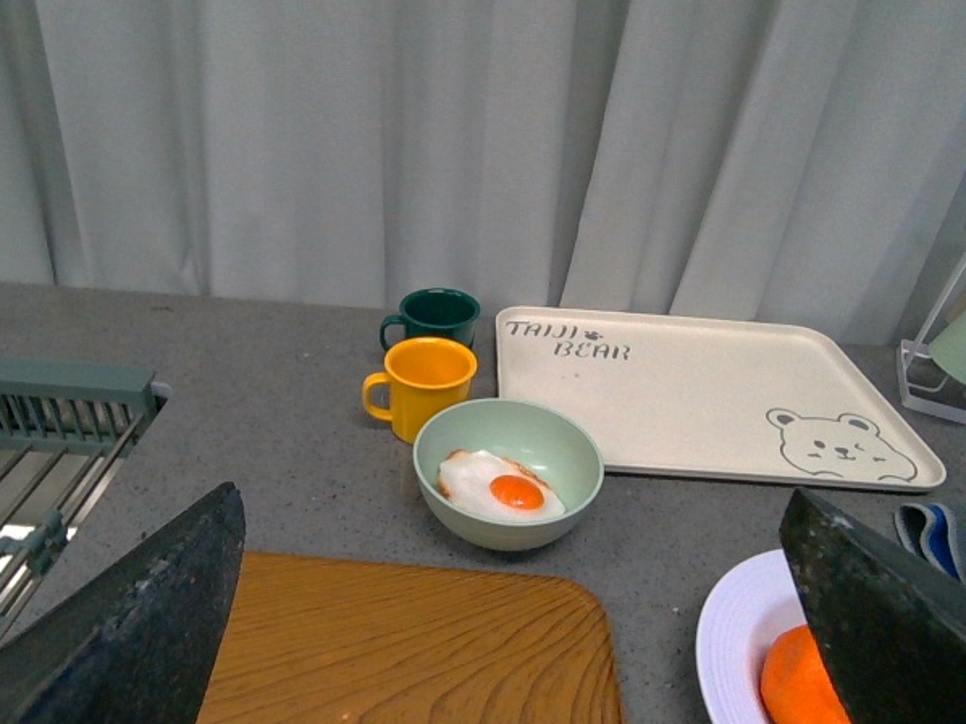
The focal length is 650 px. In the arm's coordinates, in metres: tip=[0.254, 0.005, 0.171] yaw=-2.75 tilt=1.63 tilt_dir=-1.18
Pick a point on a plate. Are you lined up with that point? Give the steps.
Plate: pixel (732, 640)
Where the gripper would land, going straight down: below the picture
Error right in the picture: about 0.157 m
Error up in the picture: about 0.179 m
Picture right, in the arm's axes = (cos(yaw), sin(yaw)) = (cos(-2.75), sin(-2.75)) = (-0.924, -0.382)
Picture up, in the arm's axes = (-sin(yaw), cos(yaw)) = (0.382, -0.924)
Move = error right * picture right + error up * picture up = 0.157 * (-0.924, -0.382) + 0.179 * (0.382, -0.924) = (-0.077, -0.225) m
New position = tip + move = (0.254, 0.005) + (-0.077, -0.225) = (0.177, -0.220) m
Length of the move = sqrt((-0.077)^2 + (-0.225)^2) = 0.238 m
Lined up (within 0.02 m)? 0.238 >= 0.02, so no
